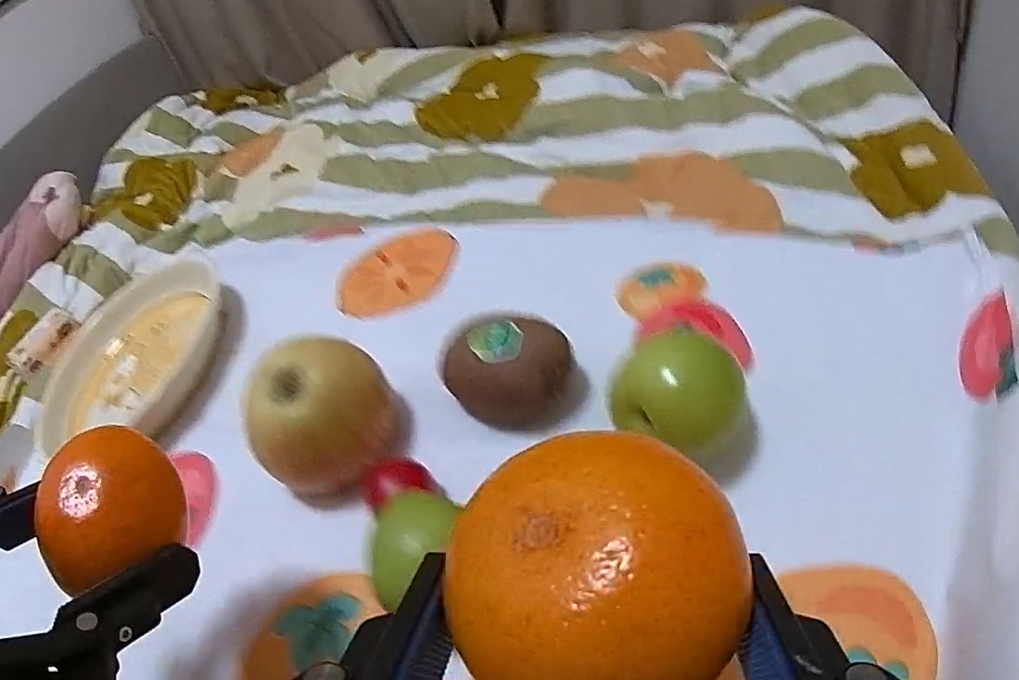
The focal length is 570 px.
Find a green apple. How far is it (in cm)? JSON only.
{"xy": [681, 392], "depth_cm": 20.3}
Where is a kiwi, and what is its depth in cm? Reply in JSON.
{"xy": [506, 367], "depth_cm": 23.6}
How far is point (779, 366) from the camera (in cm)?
26.0
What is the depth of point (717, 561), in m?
0.093
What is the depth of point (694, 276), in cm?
30.2
